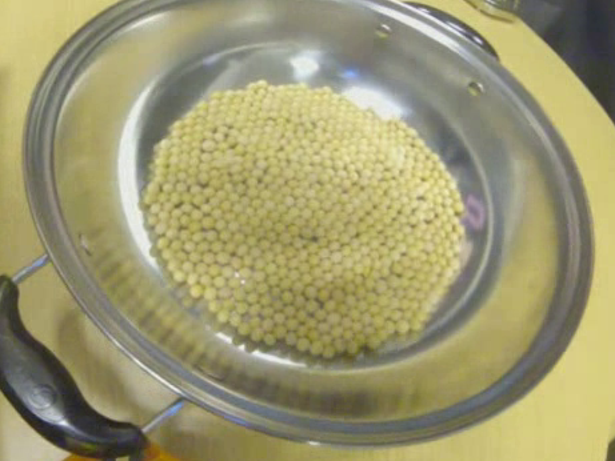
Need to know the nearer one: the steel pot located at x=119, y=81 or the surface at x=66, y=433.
The surface at x=66, y=433.
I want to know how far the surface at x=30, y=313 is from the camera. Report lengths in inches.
6.8 inches.
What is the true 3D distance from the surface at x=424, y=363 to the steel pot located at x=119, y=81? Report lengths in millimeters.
229 millimeters.
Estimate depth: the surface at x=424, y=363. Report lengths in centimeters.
20.0 centimeters.
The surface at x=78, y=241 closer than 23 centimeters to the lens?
Yes.
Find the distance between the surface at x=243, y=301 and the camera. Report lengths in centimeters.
20.7 centimeters.
